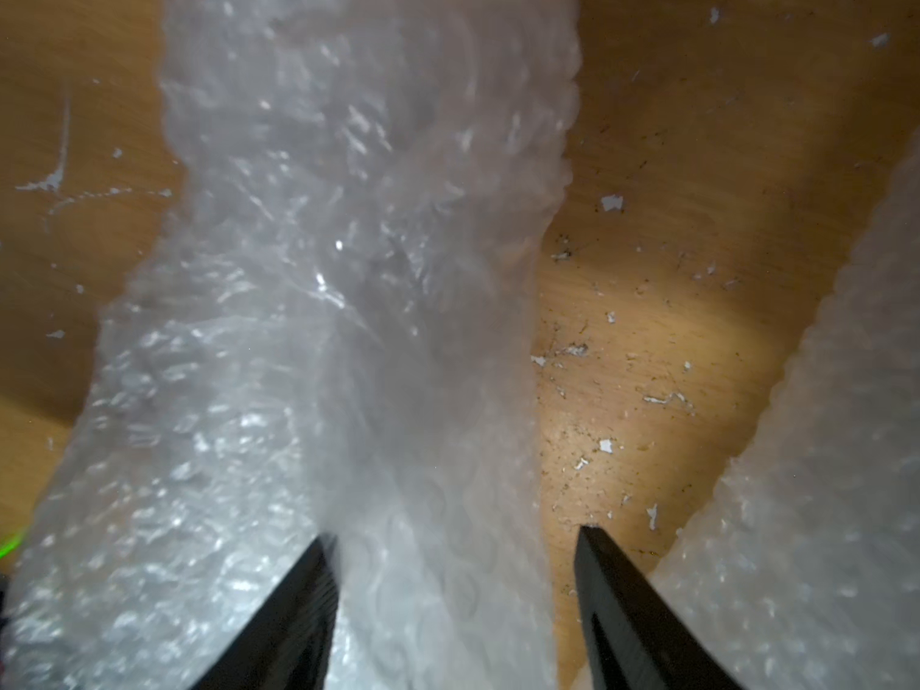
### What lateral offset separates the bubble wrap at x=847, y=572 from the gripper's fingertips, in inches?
Right 3.5 inches

